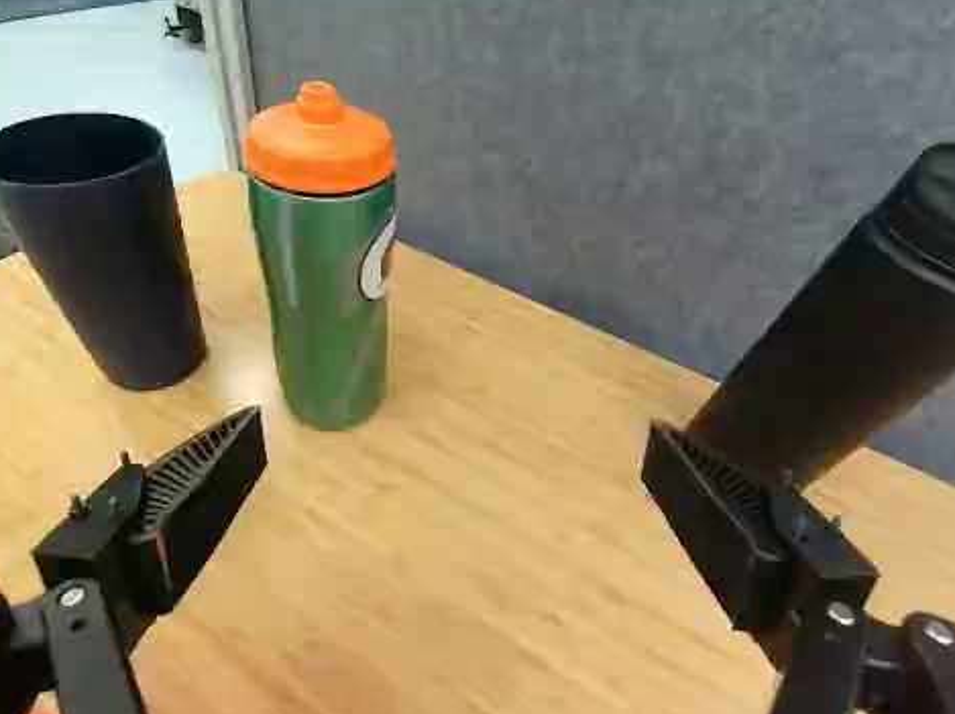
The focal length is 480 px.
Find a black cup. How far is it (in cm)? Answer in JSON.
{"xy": [106, 251], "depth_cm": 26.6}
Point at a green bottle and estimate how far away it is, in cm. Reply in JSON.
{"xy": [324, 302], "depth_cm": 26.3}
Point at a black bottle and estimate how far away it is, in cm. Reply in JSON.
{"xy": [874, 334], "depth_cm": 21.9}
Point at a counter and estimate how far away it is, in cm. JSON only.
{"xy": [483, 586], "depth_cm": 28.4}
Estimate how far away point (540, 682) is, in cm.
25.2
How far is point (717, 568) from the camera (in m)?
0.132
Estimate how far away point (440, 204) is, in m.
0.506
